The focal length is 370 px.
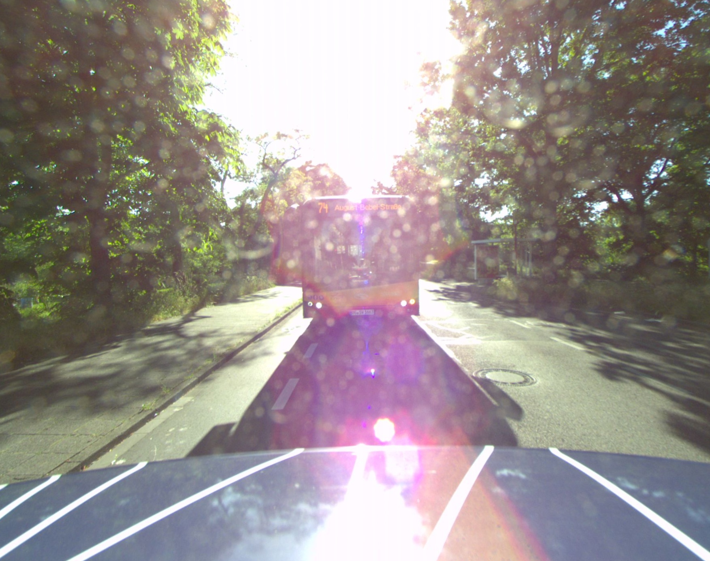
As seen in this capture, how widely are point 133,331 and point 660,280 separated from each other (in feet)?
68.9

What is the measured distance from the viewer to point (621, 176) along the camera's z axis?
60.2 feet

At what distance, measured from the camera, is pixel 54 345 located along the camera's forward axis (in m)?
6.42

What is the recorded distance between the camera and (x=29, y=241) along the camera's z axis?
11.2 metres

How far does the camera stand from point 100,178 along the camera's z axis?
9023mm

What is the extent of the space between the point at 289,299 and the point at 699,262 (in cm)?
2289

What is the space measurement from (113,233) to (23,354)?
6625 mm

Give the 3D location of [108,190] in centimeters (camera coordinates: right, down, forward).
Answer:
(-660, -242, 997)

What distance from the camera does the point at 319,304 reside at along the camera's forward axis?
7.76 meters

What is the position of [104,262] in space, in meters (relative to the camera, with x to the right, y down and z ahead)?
(-6.35, -0.49, 9.56)

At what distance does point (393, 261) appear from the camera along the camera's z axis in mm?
9063

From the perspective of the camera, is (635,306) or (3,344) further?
(635,306)

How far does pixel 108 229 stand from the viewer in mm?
10980

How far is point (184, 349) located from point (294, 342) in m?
2.05

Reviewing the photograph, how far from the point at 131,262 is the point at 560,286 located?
41.5 ft

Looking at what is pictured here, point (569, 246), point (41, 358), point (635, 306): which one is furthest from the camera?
point (569, 246)

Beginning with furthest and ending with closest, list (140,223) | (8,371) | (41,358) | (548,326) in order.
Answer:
(140,223) → (548,326) → (41,358) → (8,371)

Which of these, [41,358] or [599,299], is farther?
[599,299]

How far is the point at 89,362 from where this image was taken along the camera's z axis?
6091 millimetres

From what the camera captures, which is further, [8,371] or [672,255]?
[672,255]

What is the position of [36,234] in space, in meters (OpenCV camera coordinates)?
(-8.41, -1.25, 9.95)

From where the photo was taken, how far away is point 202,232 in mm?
12043

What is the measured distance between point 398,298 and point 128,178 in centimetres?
840
